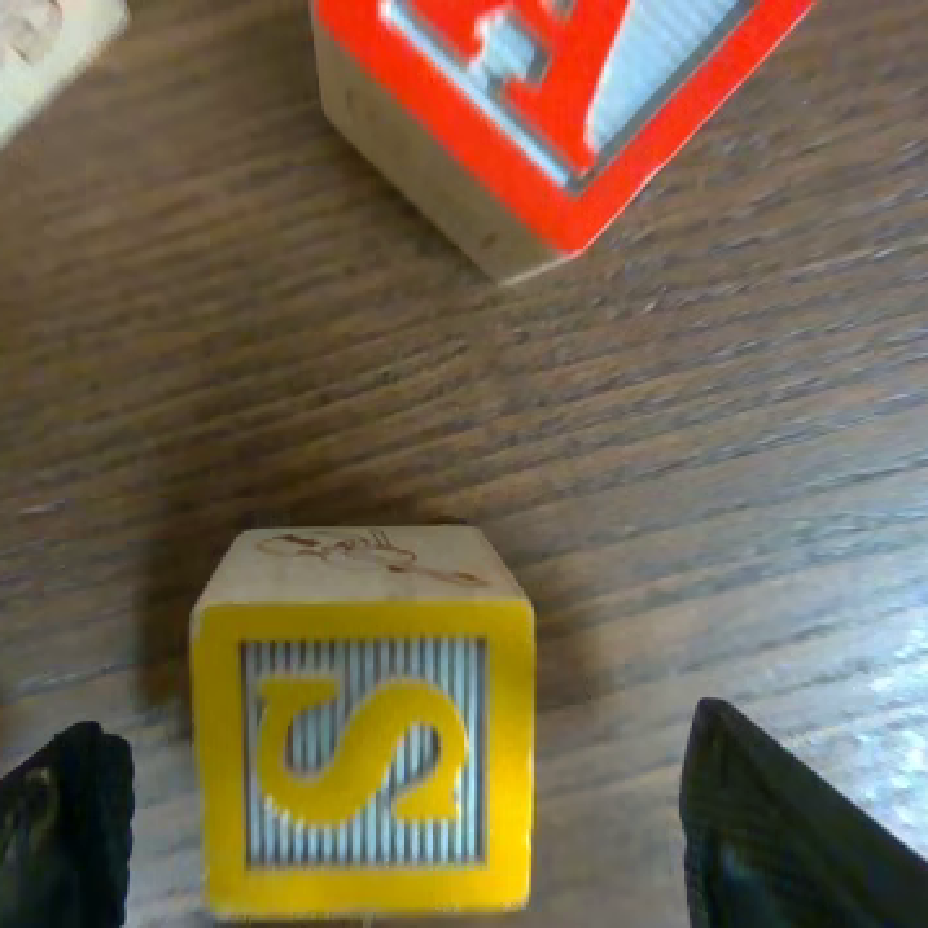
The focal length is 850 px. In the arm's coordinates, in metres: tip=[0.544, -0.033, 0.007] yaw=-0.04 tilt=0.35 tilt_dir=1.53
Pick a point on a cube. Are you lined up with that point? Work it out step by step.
Cube: pixel (361, 623)
Where the gripper would land: (368, 765)
Gap right in the image ≈ -0.001 m
Gap up in the image ≈ 0.023 m
Image right, in the arm's axes = (cos(yaw), sin(yaw)) = (cos(-0.04), sin(-0.04)) = (0.999, -0.040)
Image up, in the arm's axes = (-sin(yaw), cos(yaw)) = (0.040, 0.999)
Move = gap right · image right + gap up · image up = -0.001 · (0.999, -0.040) + 0.023 · (0.040, 0.999) = (0.000, 0.023) m
Goal = tip + move = (0.544, -0.033) + (0.000, 0.023) = (0.544, -0.010) m
Distance to move = √(0.000² + 0.023²) = 0.023 m
Lined up (within 0.02 m)? 0.023 ≥ 0.02, so no
